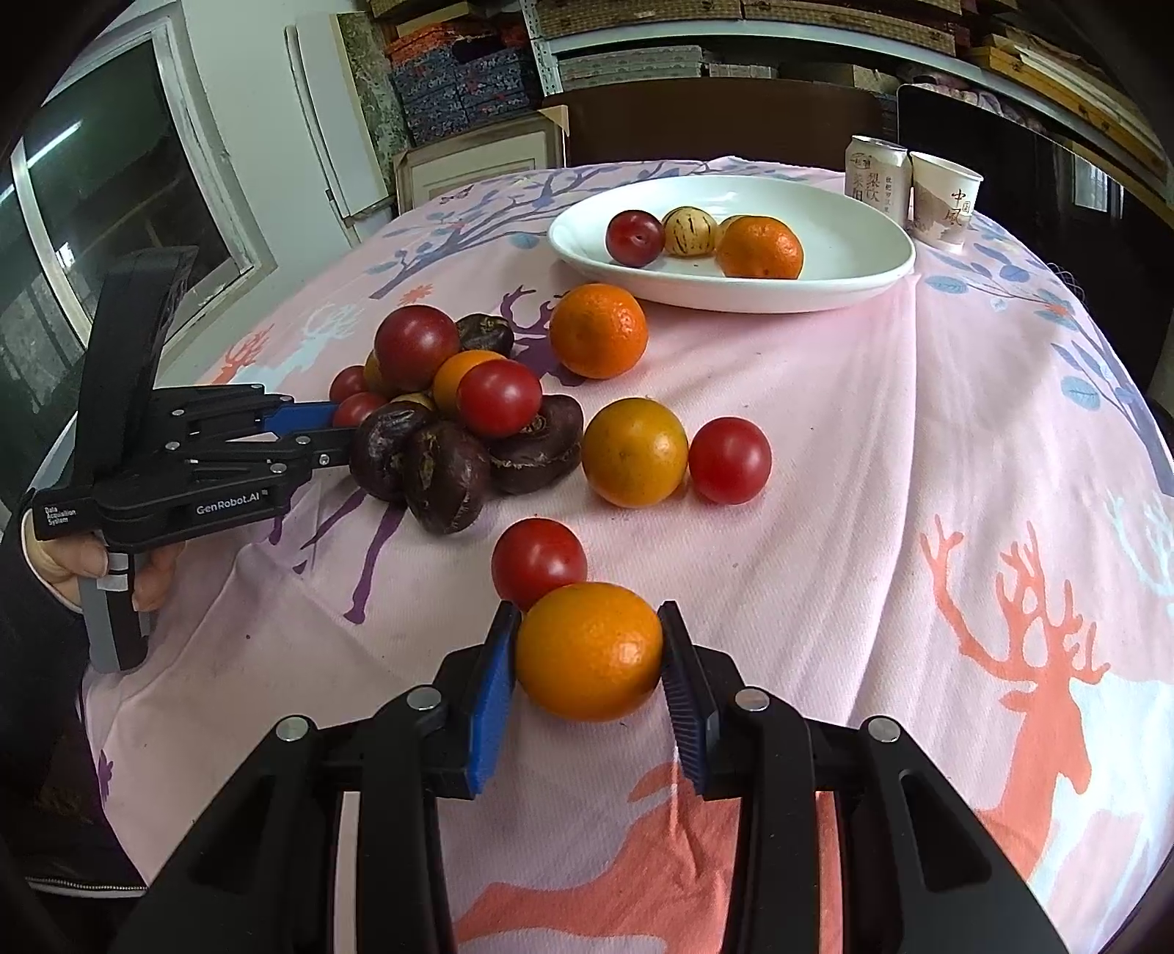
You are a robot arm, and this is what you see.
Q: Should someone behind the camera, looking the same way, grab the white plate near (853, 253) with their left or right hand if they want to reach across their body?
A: left
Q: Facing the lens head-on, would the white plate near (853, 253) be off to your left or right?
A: left
